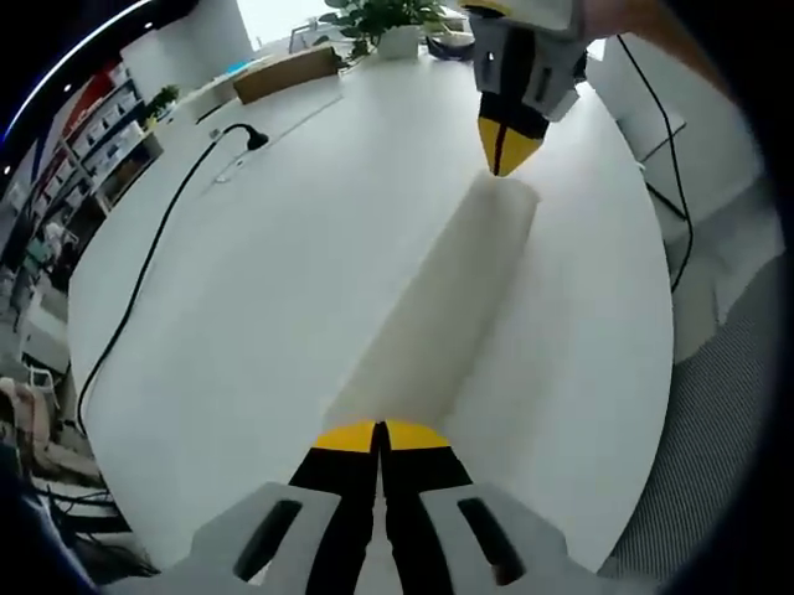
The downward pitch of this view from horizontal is 62 degrees.
